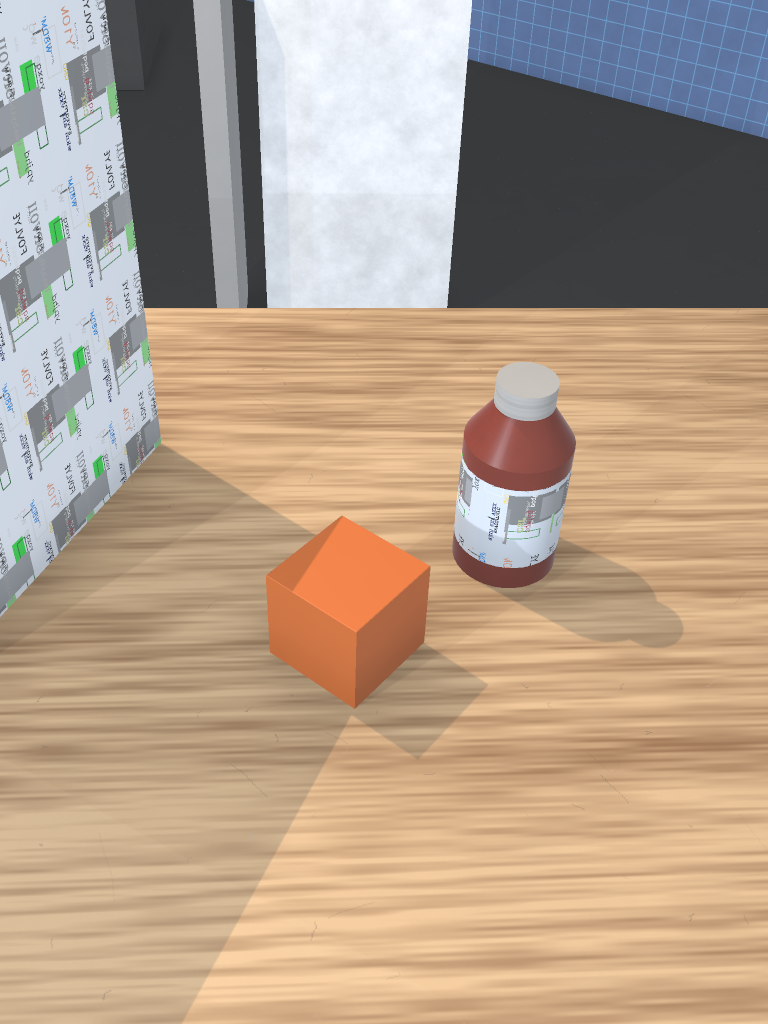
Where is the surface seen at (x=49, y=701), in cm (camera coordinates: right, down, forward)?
(-15.6, 8.8, 52.1)

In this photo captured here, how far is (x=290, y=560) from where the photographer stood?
51.9cm

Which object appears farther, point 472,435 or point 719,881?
point 472,435

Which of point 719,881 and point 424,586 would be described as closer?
point 719,881

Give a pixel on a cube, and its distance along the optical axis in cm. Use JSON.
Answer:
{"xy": [347, 609], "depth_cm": 49.7}

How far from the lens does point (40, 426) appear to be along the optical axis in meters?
0.54

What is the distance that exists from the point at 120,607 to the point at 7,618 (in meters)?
0.06

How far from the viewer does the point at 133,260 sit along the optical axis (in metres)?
0.58

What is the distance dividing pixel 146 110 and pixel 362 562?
2840 millimetres

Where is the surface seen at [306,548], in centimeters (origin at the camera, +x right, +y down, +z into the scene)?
(-3.6, 1.7, 52.5)

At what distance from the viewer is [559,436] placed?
538 millimetres

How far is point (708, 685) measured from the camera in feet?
1.77

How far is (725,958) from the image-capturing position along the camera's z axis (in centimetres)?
43.9

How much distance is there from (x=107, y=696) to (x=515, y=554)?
0.21 metres

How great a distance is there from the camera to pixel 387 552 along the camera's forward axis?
525 millimetres

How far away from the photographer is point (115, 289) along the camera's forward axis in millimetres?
571

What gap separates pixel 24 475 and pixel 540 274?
2.06 m

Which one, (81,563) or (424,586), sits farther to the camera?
(81,563)
